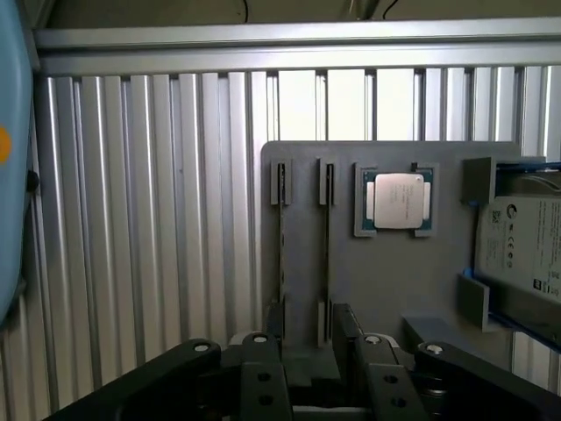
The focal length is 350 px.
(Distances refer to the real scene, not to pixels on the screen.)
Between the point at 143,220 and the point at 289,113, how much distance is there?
15.1cm

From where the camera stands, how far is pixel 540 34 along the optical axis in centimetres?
27.3

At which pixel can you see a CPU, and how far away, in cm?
[396, 201], 26.3 cm

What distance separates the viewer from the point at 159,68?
0.922 ft

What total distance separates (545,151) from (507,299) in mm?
134

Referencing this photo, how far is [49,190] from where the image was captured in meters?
0.29

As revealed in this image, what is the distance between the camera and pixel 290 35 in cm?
27.6

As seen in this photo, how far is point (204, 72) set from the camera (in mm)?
283

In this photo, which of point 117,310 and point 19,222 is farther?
point 117,310

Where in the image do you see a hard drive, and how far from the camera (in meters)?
(522,251), 0.220 meters

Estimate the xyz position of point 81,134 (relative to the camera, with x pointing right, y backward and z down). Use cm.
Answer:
(-16.6, -28.7, -6.7)

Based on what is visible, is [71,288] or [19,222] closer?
[19,222]

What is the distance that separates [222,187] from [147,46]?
13.0cm

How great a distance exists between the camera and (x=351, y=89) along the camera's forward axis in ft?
0.92

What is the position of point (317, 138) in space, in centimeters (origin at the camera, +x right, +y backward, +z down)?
(3.1, -28.3, -6.3)

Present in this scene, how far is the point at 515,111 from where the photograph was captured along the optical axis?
0.930ft

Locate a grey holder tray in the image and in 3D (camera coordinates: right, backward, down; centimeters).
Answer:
[394, 289], at (9.5, -28.3, 6.2)

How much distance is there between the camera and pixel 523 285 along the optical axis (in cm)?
21.9

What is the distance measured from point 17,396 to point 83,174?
0.20m

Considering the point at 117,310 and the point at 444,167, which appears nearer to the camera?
the point at 444,167
